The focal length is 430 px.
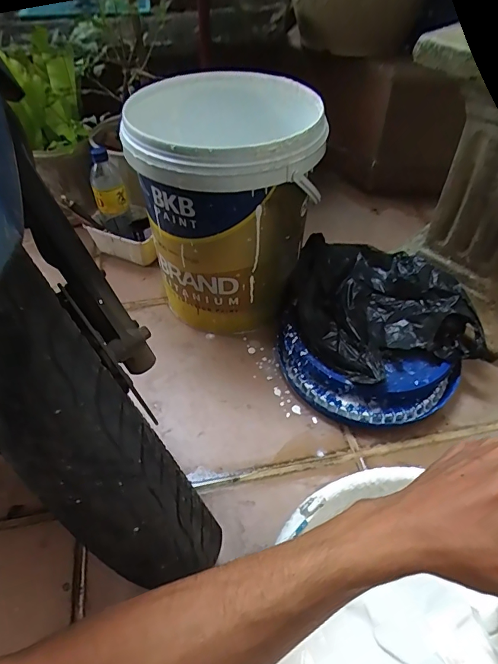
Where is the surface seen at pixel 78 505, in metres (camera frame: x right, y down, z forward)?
(-0.103, 0.105, 0.263)

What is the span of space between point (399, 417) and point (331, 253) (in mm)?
324

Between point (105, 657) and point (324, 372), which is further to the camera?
point (324, 372)

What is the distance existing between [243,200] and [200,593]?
484mm

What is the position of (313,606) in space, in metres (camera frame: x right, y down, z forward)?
(0.036, 0.154, 0.244)

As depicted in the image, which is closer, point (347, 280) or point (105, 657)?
point (105, 657)

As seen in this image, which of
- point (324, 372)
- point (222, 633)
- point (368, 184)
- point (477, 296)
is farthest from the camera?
point (368, 184)

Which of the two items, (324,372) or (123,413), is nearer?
(123,413)

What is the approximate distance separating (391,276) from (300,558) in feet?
2.08

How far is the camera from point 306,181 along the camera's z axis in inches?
25.17

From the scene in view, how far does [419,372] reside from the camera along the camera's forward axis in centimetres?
72.1

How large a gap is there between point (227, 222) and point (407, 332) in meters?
0.36

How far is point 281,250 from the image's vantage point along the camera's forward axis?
71.9 centimetres

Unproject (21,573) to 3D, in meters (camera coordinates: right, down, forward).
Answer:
(-0.289, 0.306, 0.550)

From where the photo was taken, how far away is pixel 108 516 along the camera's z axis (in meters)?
0.27

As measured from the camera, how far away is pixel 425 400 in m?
0.70

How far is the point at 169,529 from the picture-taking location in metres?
0.30

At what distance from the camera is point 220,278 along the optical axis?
71.2 centimetres

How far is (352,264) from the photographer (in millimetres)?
830

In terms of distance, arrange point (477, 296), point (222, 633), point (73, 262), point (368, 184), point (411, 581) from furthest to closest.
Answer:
point (368, 184), point (477, 296), point (73, 262), point (411, 581), point (222, 633)

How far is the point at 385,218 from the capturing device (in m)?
1.09

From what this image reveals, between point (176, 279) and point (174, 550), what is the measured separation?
52.4 centimetres

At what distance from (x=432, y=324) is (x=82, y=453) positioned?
622 millimetres
